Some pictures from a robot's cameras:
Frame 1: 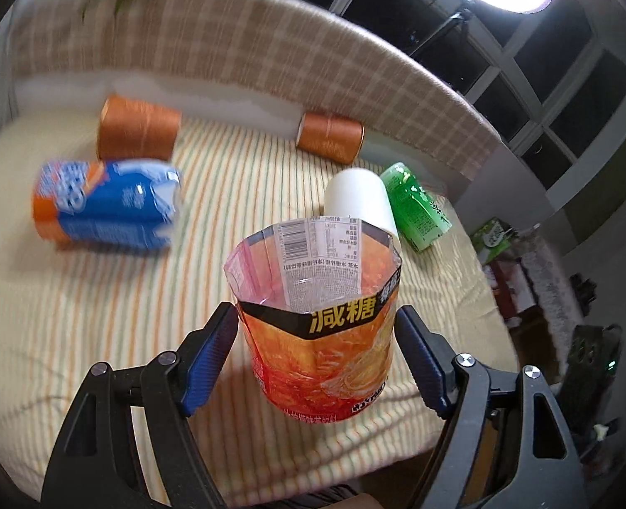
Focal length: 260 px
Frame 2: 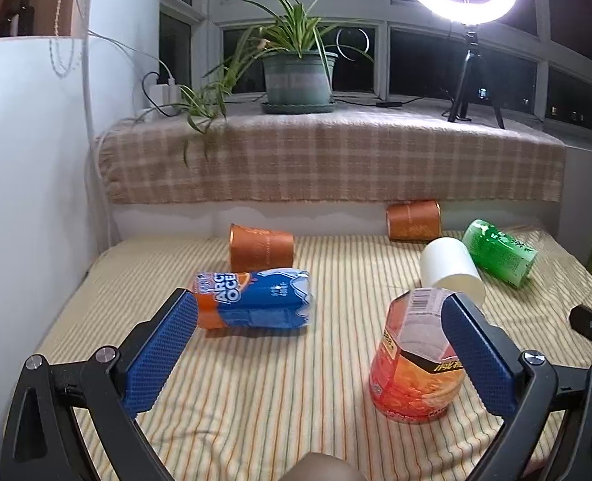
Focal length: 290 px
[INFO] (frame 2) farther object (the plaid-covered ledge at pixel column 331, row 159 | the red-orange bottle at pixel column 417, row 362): The plaid-covered ledge
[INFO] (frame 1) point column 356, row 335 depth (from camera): 9.0cm
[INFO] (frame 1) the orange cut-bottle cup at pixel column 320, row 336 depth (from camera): 8.6cm
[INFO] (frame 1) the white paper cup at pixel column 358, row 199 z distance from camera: 22.2cm
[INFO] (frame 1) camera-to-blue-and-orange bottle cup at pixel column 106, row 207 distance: 12.4cm
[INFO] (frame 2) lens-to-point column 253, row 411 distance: 22.6cm
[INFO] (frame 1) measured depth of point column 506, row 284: 57.8cm
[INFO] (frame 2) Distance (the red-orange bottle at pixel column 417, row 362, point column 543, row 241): 45.1cm
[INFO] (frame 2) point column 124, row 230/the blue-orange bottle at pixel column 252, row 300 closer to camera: The blue-orange bottle at pixel column 252, row 300
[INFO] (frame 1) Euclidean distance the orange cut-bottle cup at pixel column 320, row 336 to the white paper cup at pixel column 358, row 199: 16.2cm
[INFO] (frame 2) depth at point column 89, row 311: 32.2cm
